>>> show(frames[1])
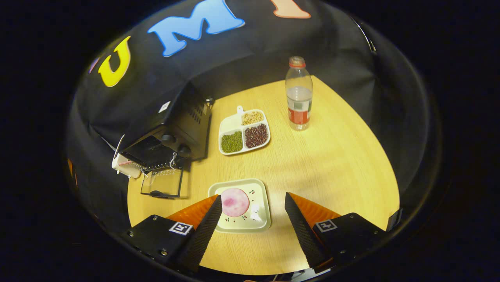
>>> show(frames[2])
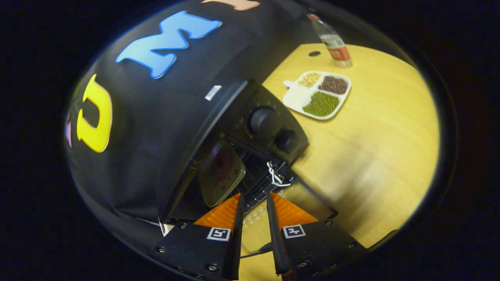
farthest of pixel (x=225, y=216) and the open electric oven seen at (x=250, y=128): The open electric oven seen at (x=250, y=128)
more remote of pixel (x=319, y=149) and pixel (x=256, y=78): Pixel (x=256, y=78)
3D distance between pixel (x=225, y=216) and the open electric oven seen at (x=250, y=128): 111 millimetres
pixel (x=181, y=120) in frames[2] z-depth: 387 millimetres
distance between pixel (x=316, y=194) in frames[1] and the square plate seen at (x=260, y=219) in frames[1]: 144 millimetres
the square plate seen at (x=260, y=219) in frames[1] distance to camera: 240 millimetres
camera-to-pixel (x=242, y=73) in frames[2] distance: 404 millimetres
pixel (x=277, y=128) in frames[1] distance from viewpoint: 377 millimetres
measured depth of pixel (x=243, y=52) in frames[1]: 378 millimetres
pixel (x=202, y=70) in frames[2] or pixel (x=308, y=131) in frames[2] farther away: Pixel (x=202, y=70) in frames[2]
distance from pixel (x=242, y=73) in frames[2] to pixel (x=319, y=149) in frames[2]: 400 millimetres
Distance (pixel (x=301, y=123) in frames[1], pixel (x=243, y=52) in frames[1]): 398 millimetres
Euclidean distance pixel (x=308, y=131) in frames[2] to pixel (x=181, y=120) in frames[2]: 401 millimetres
